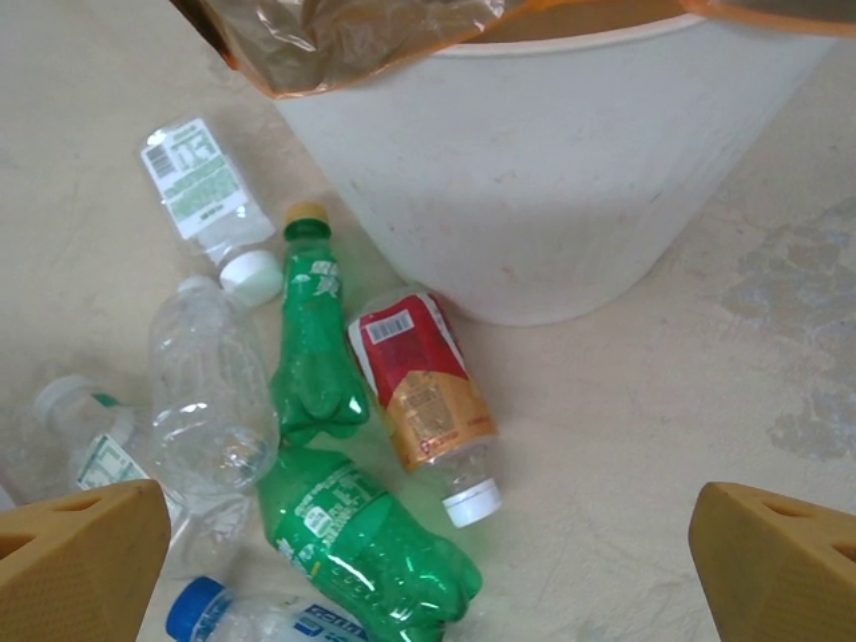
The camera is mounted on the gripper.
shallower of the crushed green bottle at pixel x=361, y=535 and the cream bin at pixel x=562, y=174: cream bin
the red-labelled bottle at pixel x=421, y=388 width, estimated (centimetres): 5.3
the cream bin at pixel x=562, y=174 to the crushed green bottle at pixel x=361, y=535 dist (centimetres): 19.8
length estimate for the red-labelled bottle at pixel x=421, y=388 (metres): 0.129
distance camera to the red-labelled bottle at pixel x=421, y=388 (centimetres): 28.2
